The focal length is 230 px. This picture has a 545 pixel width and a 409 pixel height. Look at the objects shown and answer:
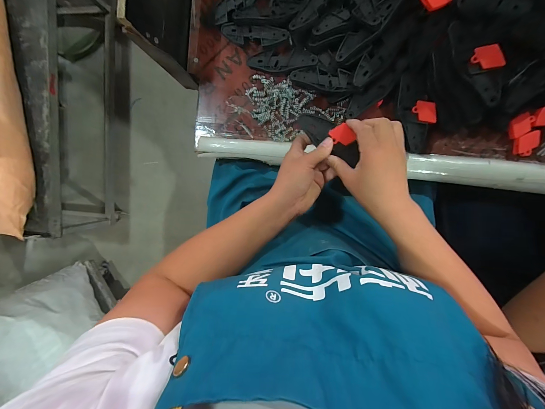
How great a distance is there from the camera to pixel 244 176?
46.8 cm

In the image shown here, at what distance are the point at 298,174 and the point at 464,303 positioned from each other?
25.0 centimetres

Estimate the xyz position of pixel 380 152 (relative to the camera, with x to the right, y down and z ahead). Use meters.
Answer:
(0.130, -0.063, 0.285)

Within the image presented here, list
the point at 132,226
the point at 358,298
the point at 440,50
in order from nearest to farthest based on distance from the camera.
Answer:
the point at 358,298 < the point at 440,50 < the point at 132,226

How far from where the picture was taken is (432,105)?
1.242ft

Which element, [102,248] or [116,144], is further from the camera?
[102,248]

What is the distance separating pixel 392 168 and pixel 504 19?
34.2 centimetres

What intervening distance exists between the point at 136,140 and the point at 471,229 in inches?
56.79

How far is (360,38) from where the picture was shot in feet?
1.27

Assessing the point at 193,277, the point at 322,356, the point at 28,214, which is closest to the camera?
the point at 322,356

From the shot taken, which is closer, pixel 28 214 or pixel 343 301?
pixel 343 301

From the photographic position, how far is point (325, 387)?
0.468 ft

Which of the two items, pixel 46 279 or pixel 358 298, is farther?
pixel 46 279

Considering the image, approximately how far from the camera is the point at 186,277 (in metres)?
0.31

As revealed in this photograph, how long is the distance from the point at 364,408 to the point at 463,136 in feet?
1.53

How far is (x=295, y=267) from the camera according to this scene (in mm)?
245

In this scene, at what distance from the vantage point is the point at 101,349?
0.605 feet

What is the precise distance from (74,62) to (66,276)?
109.1 centimetres

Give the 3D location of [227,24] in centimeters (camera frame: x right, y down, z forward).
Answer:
(-8.1, -32.6, 42.6)

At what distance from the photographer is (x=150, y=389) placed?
0.15 m

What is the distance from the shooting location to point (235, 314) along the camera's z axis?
184mm

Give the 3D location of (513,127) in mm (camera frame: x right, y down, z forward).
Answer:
(406, -131, 397)

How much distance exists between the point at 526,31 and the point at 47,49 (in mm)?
1344
